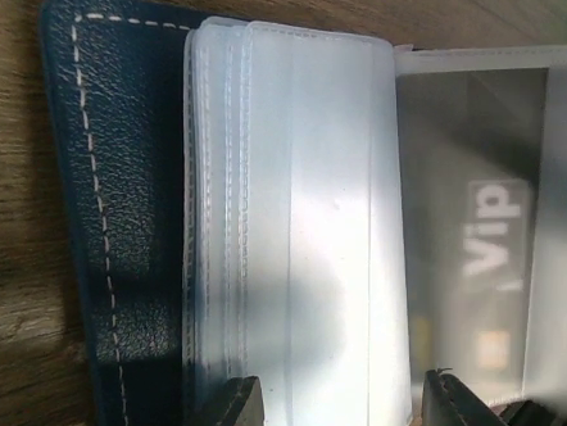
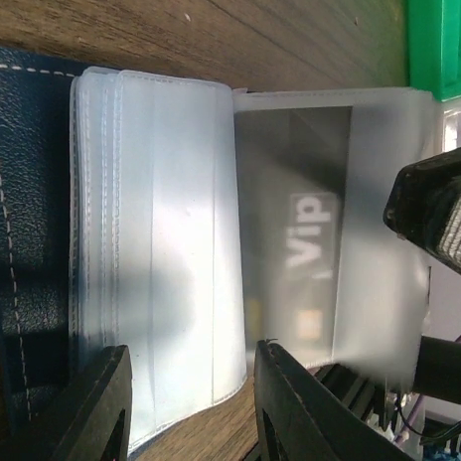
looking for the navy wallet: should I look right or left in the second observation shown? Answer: left
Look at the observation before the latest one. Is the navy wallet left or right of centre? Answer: left
